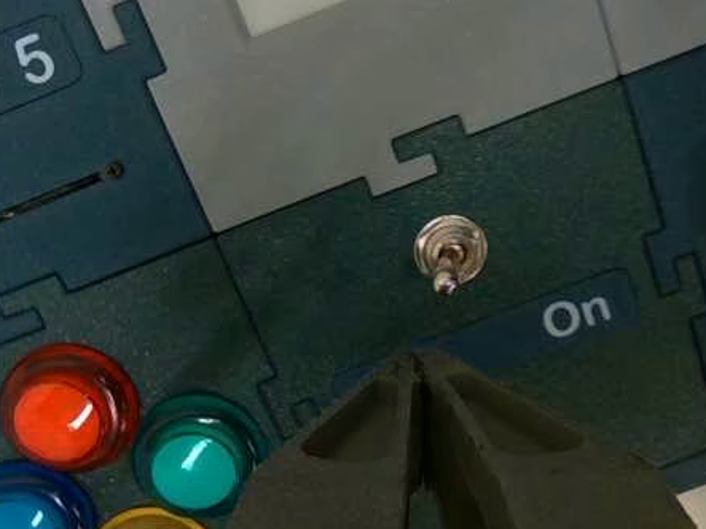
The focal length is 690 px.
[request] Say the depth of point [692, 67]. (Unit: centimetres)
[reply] Roughly 15.1 centimetres.
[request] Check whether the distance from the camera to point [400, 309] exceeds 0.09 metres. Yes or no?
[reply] yes
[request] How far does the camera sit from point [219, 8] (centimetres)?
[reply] It's roughly 14.7 centimetres from the lens.
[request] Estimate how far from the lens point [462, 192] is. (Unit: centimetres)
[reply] Estimated at 15.7 centimetres.
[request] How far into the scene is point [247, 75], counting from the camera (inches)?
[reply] I'd say 5.9 inches.
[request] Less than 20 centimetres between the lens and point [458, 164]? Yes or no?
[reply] yes
